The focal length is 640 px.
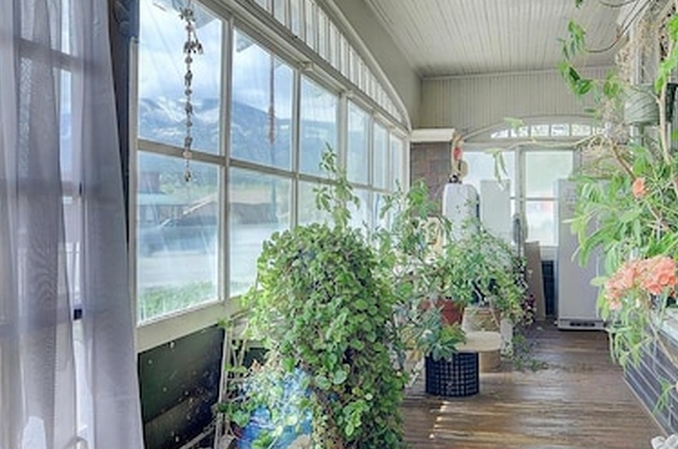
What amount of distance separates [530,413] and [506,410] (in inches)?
5.6

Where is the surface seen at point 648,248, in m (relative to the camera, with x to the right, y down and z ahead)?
(0.92, 0.07, 1.83)

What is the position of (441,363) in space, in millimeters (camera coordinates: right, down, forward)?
(655, 882, 4010)

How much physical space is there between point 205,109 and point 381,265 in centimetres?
94

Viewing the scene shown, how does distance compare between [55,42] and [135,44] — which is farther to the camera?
[135,44]

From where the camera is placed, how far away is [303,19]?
3875mm

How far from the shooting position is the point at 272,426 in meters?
2.34

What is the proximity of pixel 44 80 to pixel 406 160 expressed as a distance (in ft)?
21.0

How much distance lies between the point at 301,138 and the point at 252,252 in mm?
998

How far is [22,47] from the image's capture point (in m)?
1.36

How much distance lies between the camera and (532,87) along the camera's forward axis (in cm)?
764

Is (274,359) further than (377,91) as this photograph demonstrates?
No

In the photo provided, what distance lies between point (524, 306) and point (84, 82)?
5.69 meters

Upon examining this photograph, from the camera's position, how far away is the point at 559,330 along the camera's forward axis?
643 cm

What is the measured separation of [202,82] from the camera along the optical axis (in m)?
2.56

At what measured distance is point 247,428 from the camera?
2402 millimetres

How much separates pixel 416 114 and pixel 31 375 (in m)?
6.88

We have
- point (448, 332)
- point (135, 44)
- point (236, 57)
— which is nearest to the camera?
point (135, 44)

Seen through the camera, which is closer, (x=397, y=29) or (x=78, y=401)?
(x=78, y=401)

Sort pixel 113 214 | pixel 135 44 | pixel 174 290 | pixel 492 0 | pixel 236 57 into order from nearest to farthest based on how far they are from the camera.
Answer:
1. pixel 113 214
2. pixel 135 44
3. pixel 174 290
4. pixel 236 57
5. pixel 492 0

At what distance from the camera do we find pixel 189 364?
239 centimetres

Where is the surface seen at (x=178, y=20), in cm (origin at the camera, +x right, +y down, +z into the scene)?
(-57, -73, 240)

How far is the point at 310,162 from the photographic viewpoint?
3925 mm
